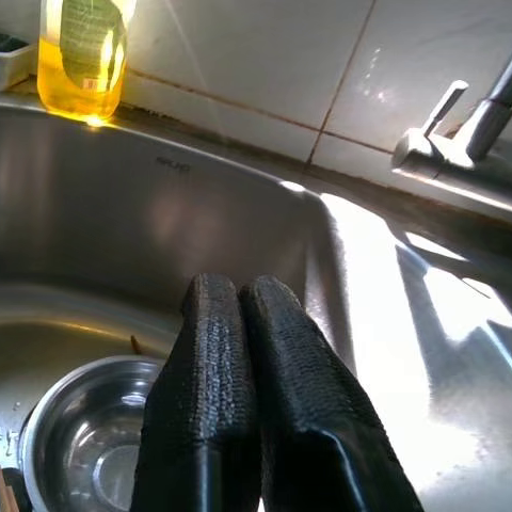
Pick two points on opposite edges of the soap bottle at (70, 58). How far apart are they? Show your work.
Physical size ≈ 7.1 cm
Edge pixels: (39, 56), (125, 63)
Size in the image = sqrt((125 - 39)^2 + (63 - 56)^2) = 86 px
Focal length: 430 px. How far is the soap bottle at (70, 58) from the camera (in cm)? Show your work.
Distance from the camera = focal length * physical size / size in the image = 430 * 7.1 / 86 = 35.5 cm
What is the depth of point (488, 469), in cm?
21.5
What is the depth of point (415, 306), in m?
0.303
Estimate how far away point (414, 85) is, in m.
0.376
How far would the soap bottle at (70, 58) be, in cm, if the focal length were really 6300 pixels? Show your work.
Distance from the camera = focal length * physical size / size in the image = 6300 * 7.1 / 86 = 520.1 cm
